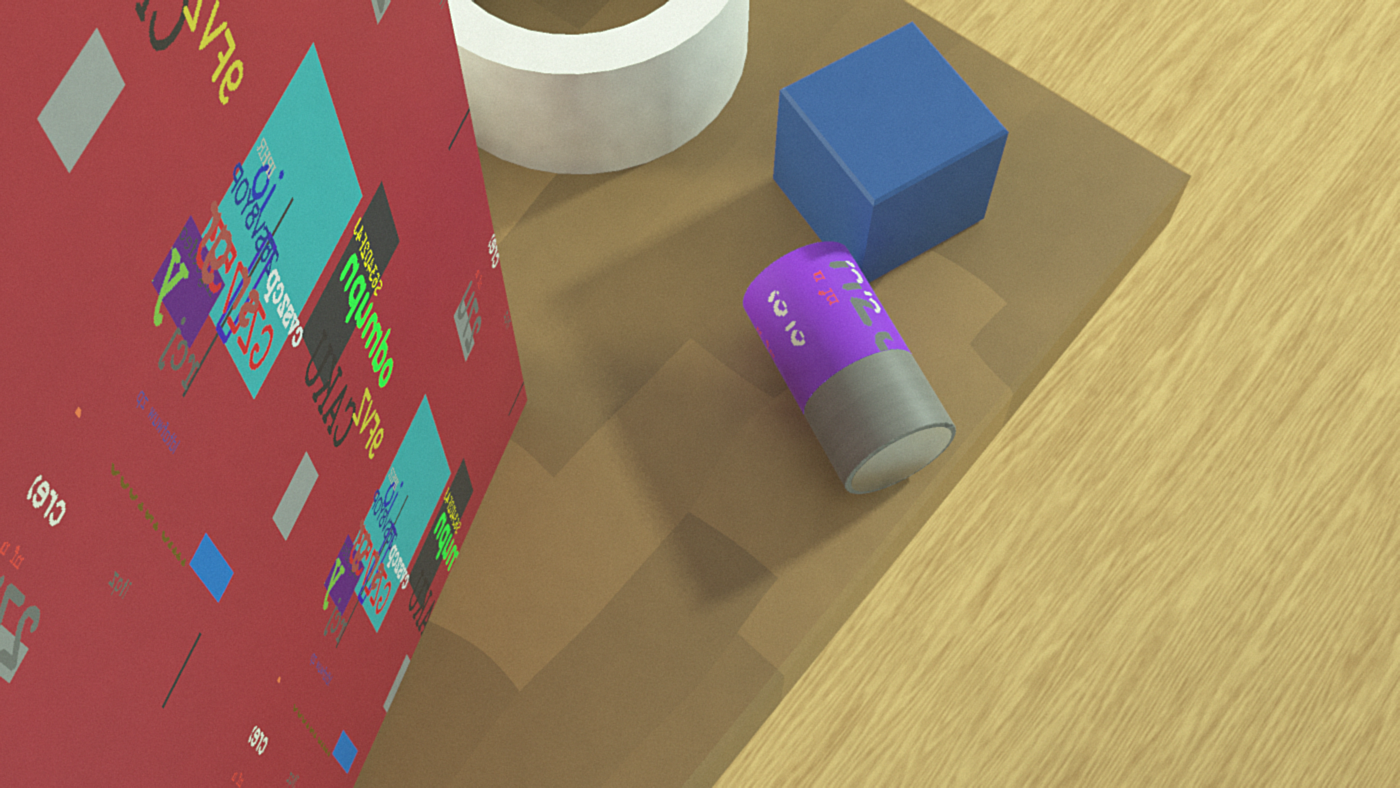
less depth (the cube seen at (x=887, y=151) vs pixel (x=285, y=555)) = pixel (x=285, y=555)
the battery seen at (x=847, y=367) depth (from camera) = 429 mm
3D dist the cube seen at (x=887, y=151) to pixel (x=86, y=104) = 272 mm
